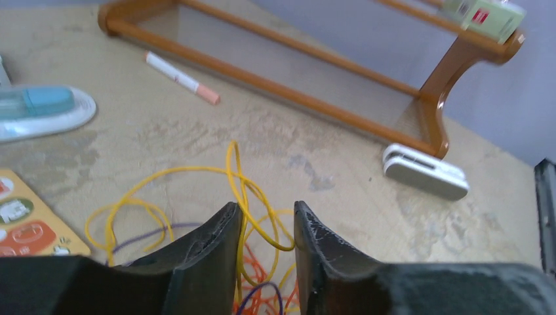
Query: To centre the white stapler at pixel (417, 170) by trimming the frame, which side should I trim, right or left?
Result: Left
Query: In the camera image, with column numbers increasing leftward, does the pen at pixel (158, 63) have a larger or smaller column number than the gripper?
Result: Larger
Query: Reading the picture like a line of English text, which of the pen at pixel (158, 63) or the white stapler at pixel (417, 170) would you reach last?
Result: The white stapler
Query: After mirroring the image top-to-bottom, which would appear higher, the pen at pixel (158, 63) or the white stapler at pixel (417, 170)?
Result: The white stapler
Query: Sorting by position in the frame with the lowest in the image listed first, which of the pen at pixel (158, 63) or the white stapler at pixel (417, 170) comes first?
Result: The white stapler
